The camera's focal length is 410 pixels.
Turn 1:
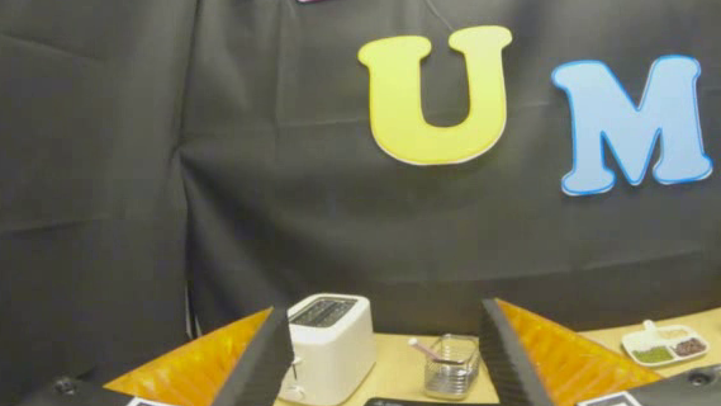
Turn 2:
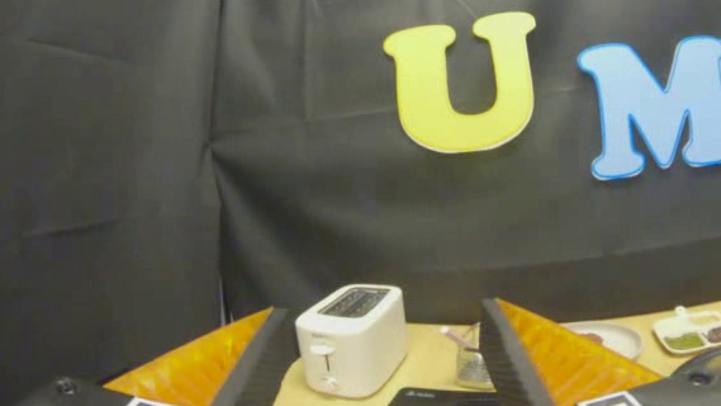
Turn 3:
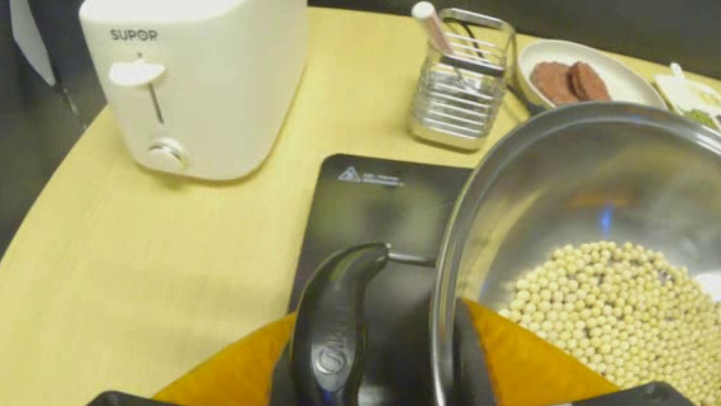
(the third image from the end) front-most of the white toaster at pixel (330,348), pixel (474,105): the white toaster at pixel (330,348)
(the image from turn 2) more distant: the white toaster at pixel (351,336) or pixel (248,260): pixel (248,260)
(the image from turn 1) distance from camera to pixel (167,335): 0.949 m
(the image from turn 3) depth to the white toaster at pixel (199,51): 0.188 m
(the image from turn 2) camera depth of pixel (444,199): 0.895 m
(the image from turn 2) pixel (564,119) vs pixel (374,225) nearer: pixel (564,119)
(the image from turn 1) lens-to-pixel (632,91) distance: 0.722 m
